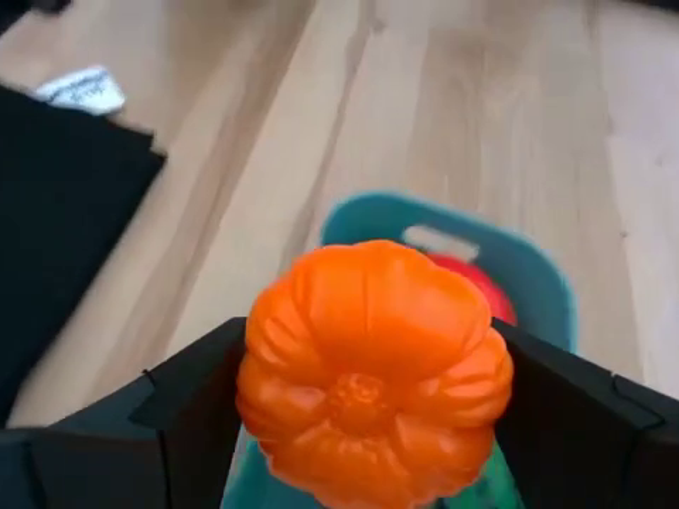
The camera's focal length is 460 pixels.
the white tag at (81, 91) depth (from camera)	26.6 cm
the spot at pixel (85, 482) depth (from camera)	4.1 cm
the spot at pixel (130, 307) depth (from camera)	20.9 cm
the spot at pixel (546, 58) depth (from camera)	37.6 cm
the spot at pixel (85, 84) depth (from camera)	27.0 cm
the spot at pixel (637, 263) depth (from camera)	27.9 cm
